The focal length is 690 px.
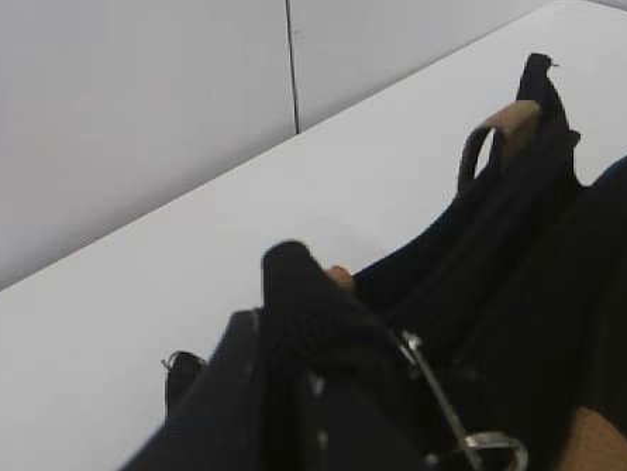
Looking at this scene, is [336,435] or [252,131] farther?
[252,131]

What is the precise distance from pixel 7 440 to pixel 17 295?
0.397 ft

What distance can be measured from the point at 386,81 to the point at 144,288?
0.34 m

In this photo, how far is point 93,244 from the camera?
523mm

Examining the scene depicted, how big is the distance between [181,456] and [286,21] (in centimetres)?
51.9

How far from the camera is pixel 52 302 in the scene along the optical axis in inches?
18.76

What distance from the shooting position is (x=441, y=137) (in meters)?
0.62

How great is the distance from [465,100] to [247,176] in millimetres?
229

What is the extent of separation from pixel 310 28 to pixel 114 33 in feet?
0.60

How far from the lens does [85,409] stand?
411 millimetres

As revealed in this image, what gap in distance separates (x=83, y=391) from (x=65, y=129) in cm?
18.0

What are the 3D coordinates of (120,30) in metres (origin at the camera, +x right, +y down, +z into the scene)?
(-0.132, -0.141, 0.459)

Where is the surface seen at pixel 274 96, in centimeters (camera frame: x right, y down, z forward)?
(-3.4, -12.0, 59.0)

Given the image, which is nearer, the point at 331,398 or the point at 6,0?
the point at 331,398

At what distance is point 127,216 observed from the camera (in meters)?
0.55

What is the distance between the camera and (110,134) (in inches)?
19.68

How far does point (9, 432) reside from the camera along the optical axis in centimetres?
39.4

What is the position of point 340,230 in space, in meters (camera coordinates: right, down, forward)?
(0.020, -0.004, 0.527)

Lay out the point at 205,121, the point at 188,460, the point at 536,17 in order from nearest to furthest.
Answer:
the point at 188,460 → the point at 205,121 → the point at 536,17

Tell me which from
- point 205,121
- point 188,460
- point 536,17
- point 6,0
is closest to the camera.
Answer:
point 188,460

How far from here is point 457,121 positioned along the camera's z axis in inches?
25.02

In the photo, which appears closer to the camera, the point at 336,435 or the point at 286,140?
the point at 336,435

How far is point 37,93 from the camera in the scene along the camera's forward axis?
44.5 centimetres
